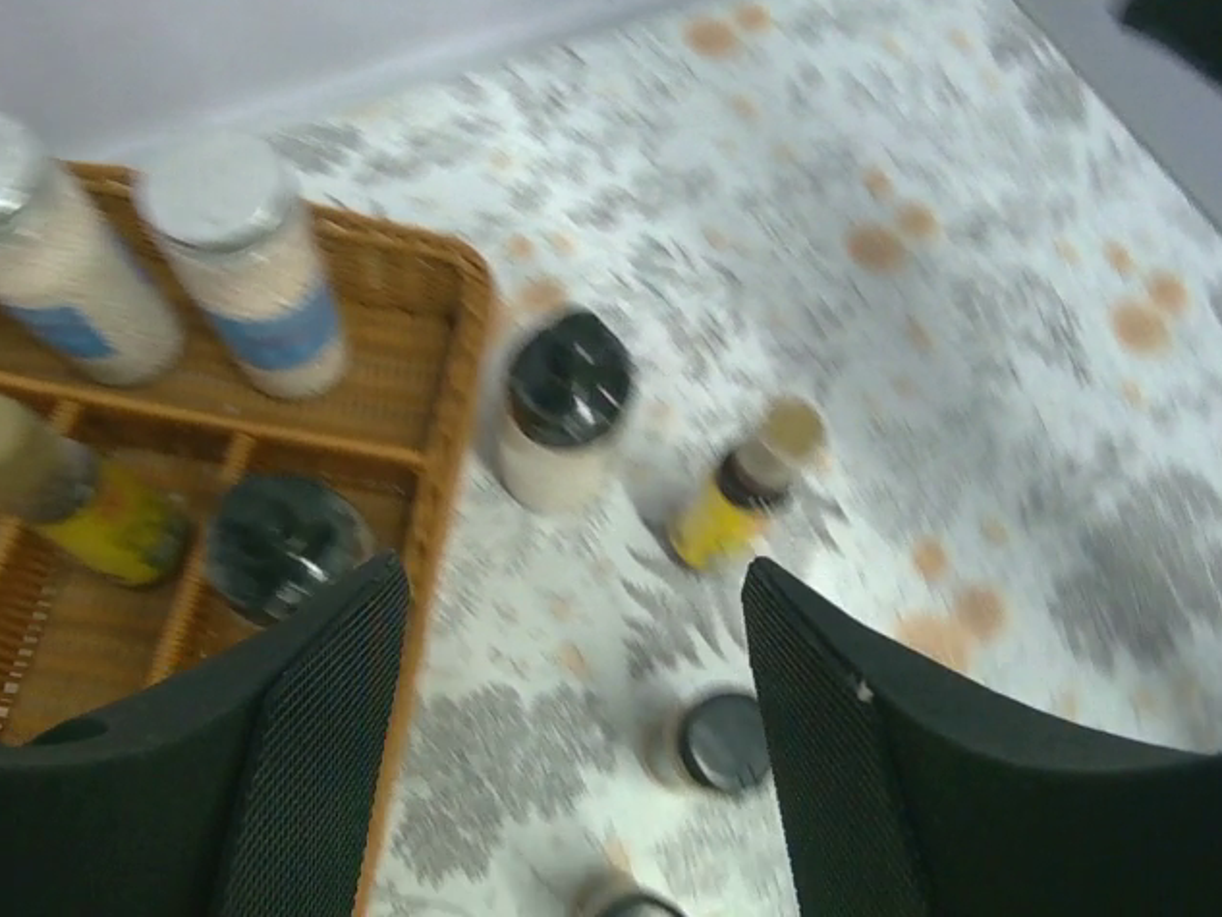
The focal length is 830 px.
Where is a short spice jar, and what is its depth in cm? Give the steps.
Pixel: (570, 375)
Edge pixels: (505, 396), (618, 426)
Size in pixels = sqrt((618 - 505)^2 + (426 - 396)^2) = 117 px
Real size ≈ 5.1 cm
Distance = focal length * real size / size in pixels = 830 * 5.1 / 117 = 36.2 cm
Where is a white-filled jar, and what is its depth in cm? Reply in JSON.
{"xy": [219, 194], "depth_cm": 32.3}
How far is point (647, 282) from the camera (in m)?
0.518
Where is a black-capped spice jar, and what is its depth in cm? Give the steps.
Pixel: (707, 748)
Edge pixels: (707, 697), (707, 790)
Size in pixels = 790 - 697 = 93 px
Real size ≈ 3.4 cm
Distance = focal length * real size / size in pixels = 830 * 3.4 / 93 = 30.3 cm
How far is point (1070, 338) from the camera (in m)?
0.536
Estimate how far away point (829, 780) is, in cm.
9.8
